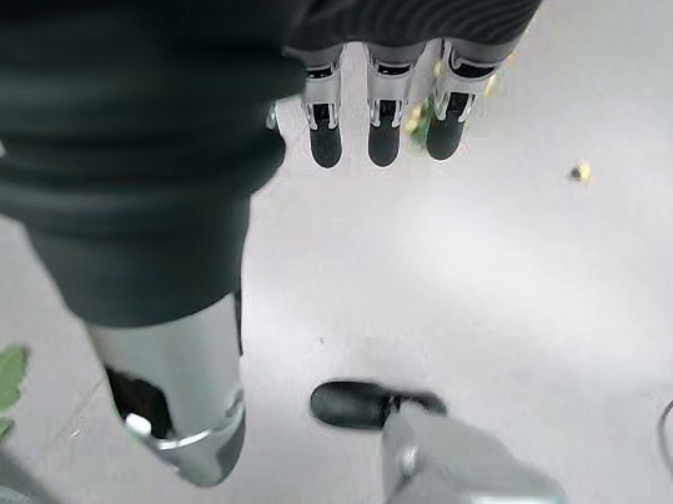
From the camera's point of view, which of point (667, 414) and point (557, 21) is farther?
point (557, 21)

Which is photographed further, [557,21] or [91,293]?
[557,21]

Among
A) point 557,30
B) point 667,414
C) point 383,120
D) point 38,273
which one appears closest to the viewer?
point 383,120

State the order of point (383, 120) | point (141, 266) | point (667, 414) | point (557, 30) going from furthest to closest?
point (557, 30), point (667, 414), point (383, 120), point (141, 266)

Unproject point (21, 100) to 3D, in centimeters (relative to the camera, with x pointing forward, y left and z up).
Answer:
(4.6, 3.7, 1.8)

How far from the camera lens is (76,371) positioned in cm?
57.8

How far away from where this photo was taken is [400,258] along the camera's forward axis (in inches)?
23.98

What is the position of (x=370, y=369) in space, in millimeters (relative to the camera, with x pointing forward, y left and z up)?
(569, -49, -171)

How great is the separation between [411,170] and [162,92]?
0.623m

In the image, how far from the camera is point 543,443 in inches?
21.23

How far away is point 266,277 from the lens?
608 millimetres

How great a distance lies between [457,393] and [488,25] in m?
0.546

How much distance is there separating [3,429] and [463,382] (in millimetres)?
668

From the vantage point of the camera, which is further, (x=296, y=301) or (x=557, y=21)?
(x=557, y=21)

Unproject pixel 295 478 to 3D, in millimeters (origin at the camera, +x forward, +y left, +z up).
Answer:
(535, 56, -310)

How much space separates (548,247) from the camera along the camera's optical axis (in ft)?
1.985

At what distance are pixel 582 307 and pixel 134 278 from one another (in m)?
0.656

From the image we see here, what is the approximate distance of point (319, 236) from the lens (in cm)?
62.2

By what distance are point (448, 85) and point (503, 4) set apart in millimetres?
57

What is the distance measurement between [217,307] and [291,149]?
2.029ft

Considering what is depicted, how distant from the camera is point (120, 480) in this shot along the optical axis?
539 mm

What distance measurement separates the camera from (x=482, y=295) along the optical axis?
59.1 cm

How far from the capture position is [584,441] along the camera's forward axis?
53.8 centimetres
